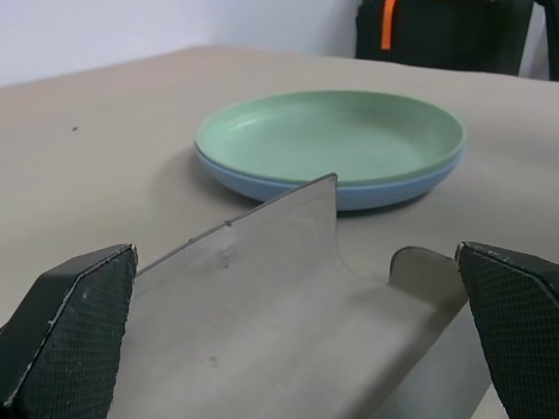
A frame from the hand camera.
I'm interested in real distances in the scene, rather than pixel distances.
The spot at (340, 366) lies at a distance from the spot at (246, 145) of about 9.1 inches.
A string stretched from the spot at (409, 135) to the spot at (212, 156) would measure 6.5 inches.
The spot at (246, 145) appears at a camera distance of 14.8 inches.
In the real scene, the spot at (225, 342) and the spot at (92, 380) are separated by 4.7 inches, point to point.
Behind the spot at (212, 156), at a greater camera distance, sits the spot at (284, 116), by 4.6 inches.
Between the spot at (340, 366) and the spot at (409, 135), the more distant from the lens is the spot at (409, 135).
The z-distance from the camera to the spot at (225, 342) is 7.5 inches.
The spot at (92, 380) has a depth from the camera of 2.9 inches.
